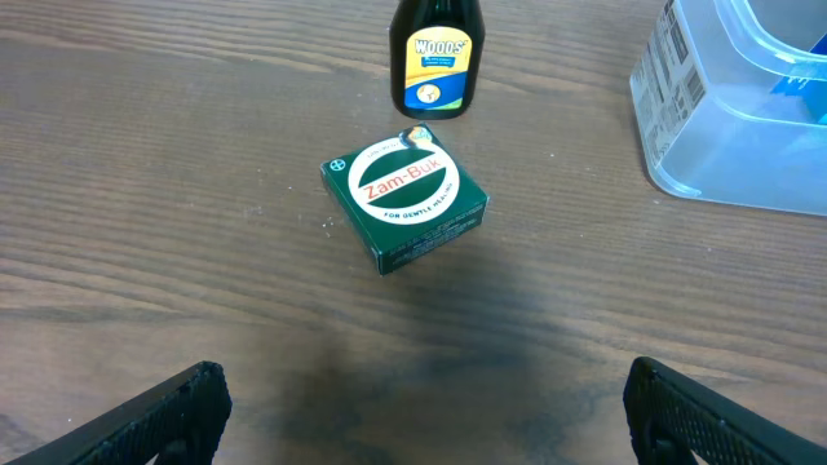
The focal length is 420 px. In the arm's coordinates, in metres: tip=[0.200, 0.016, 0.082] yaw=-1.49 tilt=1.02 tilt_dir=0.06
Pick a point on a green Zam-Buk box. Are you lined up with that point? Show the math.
Green Zam-Buk box: pixel (411, 199)
Where the gripper would land, going straight down: (403, 434)
Offset right in the image ≈ 0.000 m
Offset up in the image ≈ 0.103 m
Image right, in the arm's axes = (cos(yaw), sin(yaw)) = (cos(-1.49), sin(-1.49)) = (0.081, -0.997)
Image up, in the arm's axes = (-sin(yaw), cos(yaw)) = (0.997, 0.081)
Move = offset right × image right + offset up × image up = 0.000 × (0.081, -0.997) + 0.103 × (0.997, 0.081) = (0.103, 0.008) m
Target = tip + move = (0.200, 0.016) + (0.103, 0.008) = (0.303, 0.024) m
Length of the move = √(0.103² + 0.008²) = 0.103 m
Lined up (within 0.02 m)? 0.103 ≥ 0.02, so no
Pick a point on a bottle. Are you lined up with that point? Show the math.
Bottle: pixel (437, 27)
Where the gripper would land, going straight down: (403, 434)
Offset right in the image ≈ 0.011 m
Offset up in the image ≈ 0.186 m
Image right, in the arm's axes = (cos(yaw), sin(yaw)) = (cos(-1.49), sin(-1.49)) = (0.081, -0.997)
Image up, in the arm's axes = (-sin(yaw), cos(yaw)) = (0.997, 0.081)
Move = offset right × image right + offset up × image up = 0.011 × (0.081, -0.997) + 0.186 × (0.997, 0.081) = (0.186, 0.004) m
Target = tip + move = (0.200, 0.016) + (0.186, 0.004) = (0.386, 0.020) m
Length of the move = √(0.186² + 0.004²) = 0.186 m
Lined up (within 0.02 m)? 0.186 ≥ 0.02, so no
